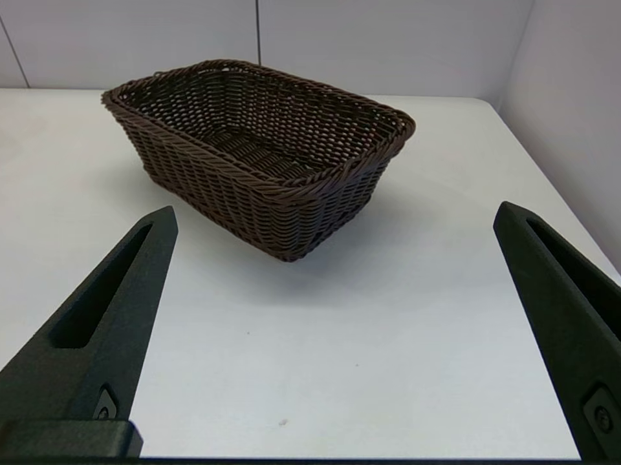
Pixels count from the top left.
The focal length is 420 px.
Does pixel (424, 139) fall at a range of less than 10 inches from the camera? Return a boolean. false
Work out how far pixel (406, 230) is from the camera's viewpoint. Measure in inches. Around 16.1 inches.
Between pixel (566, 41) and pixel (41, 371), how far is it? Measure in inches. About 25.7 inches, straight-line.
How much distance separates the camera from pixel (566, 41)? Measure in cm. It's 53.7 centimetres away.
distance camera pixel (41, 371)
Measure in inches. 2.7 inches, roughly.
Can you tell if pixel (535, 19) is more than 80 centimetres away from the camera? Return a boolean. false
